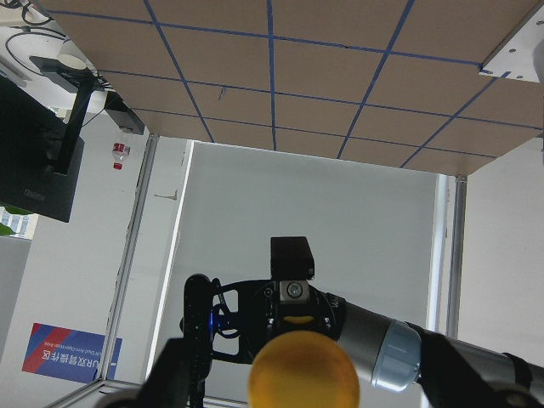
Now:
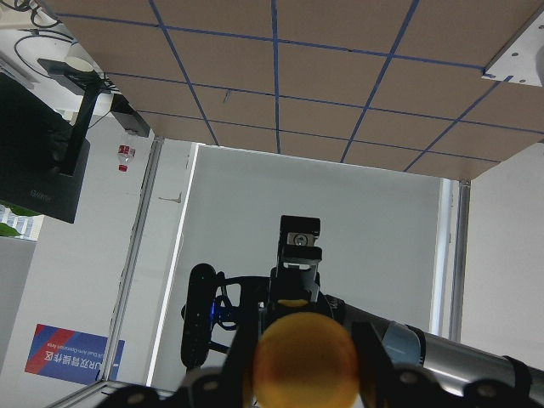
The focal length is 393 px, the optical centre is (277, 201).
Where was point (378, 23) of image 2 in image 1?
[375, 19]
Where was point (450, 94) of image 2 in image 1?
[447, 90]
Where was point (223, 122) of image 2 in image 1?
[219, 119]
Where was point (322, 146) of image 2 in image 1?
[318, 143]
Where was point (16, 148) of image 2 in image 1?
[9, 147]
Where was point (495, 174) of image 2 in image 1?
[491, 169]
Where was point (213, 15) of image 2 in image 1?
[208, 12]
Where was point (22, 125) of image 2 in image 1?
[15, 124]
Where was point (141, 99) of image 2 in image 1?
[135, 97]
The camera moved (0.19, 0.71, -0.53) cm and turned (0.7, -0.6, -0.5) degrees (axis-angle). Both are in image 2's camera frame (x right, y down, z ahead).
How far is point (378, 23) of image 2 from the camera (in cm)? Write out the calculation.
Same point in image 1: (375, 19)
Lens distortion: small
With the camera's turn undone = (375, 19) rotated by (-0.7, 0.6, 0.5) degrees = (380, 25)
Shift in x = 380 - 378 = 2 px, too small to triangulate
Depth by eye ≈ 66.2 cm
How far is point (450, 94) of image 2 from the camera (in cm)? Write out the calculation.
Same point in image 1: (447, 90)
Lens distortion: small
With the camera's turn undone = (447, 90) rotated by (-0.7, 0.6, 0.5) degrees = (452, 96)
Shift in x = 452 - 450 = 2 px, too small to triangulate
Depth by eye ≈ 82.1 cm
